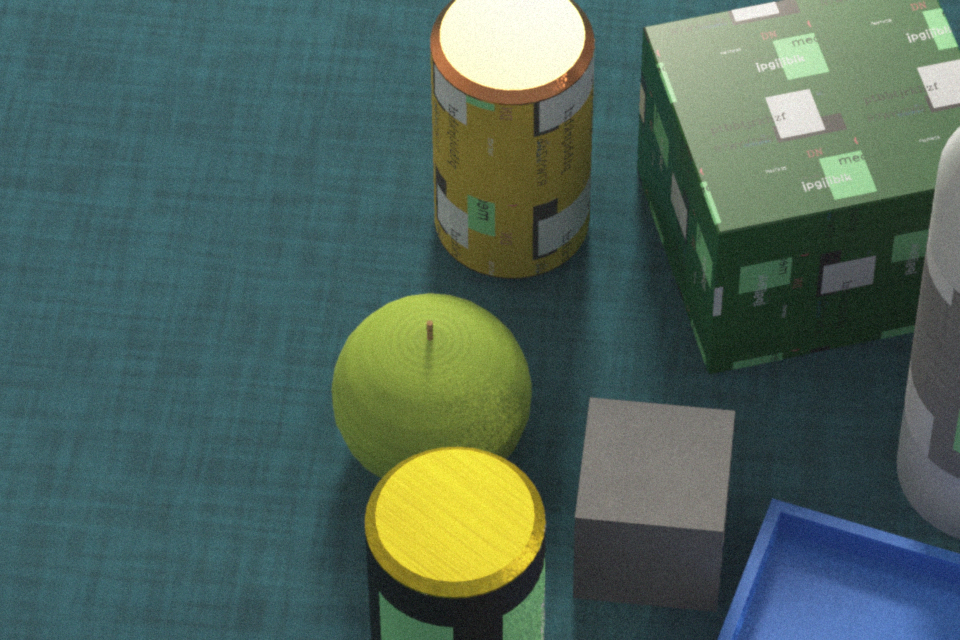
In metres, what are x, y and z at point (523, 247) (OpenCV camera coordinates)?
(0.018, -0.030, 1.581)

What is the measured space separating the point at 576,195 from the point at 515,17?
8.7 centimetres

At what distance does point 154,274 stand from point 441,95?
16.1cm

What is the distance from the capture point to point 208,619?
4.929 ft

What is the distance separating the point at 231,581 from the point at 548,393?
15.7cm

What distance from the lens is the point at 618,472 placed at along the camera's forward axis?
58.03 inches

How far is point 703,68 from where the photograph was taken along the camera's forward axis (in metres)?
1.547

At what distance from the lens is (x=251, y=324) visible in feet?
5.215

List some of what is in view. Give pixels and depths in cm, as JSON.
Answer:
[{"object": "can", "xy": [512, 133], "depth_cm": 152.1}]

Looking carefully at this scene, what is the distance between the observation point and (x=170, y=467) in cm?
154.6

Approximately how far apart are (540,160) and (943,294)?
0.649ft

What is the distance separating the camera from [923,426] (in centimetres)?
148.8

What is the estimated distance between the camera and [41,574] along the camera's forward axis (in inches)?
59.66

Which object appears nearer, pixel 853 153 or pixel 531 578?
pixel 531 578

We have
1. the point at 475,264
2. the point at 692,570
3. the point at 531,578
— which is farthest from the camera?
the point at 475,264

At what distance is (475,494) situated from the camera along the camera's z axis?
1390 millimetres

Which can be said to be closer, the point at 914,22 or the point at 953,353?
the point at 953,353

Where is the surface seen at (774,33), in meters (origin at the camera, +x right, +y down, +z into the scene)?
(0.121, -0.117, 1.558)
